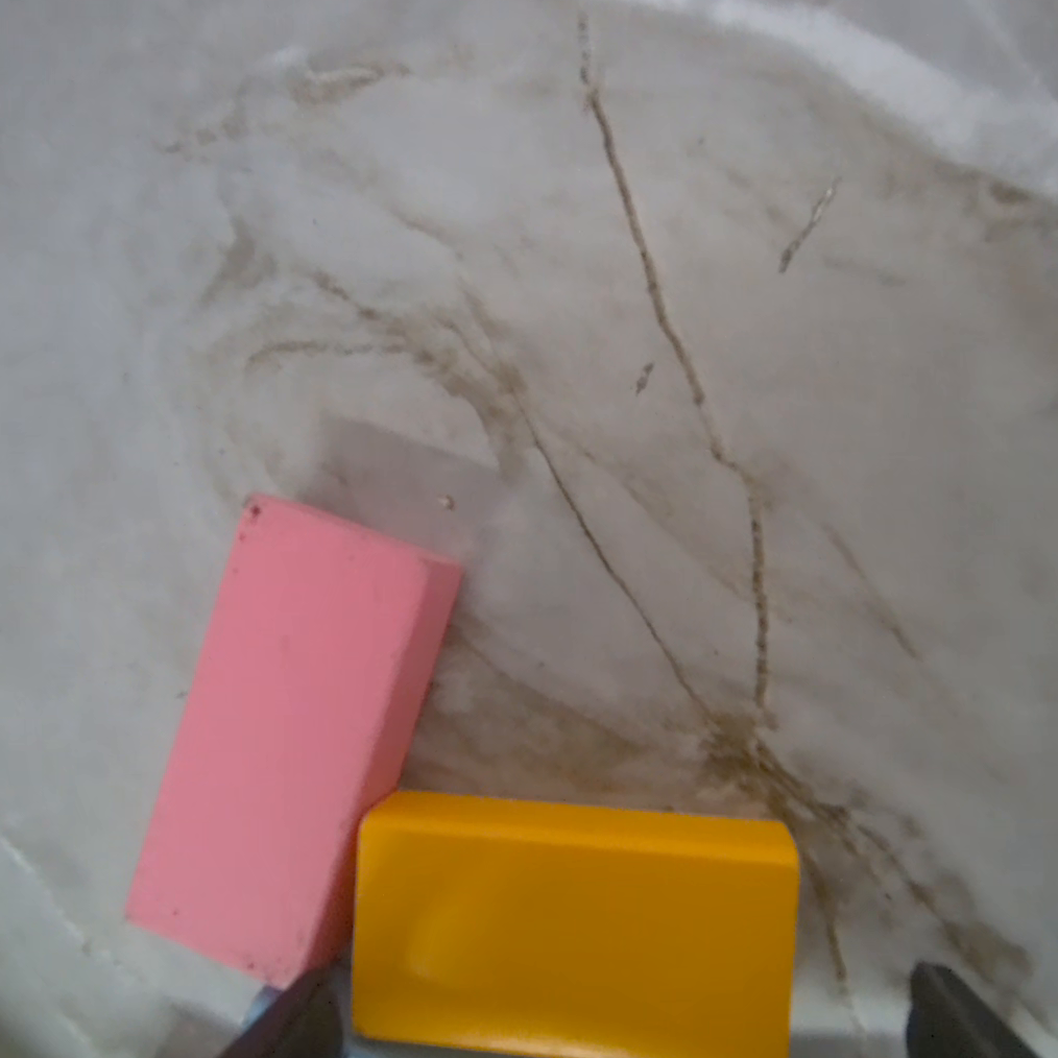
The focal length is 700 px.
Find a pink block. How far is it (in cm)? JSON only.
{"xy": [333, 603], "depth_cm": 9.5}
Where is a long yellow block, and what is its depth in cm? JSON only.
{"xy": [591, 934], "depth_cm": 9.4}
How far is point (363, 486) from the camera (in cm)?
10.9
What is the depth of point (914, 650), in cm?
10.4
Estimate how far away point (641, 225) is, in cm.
10.5
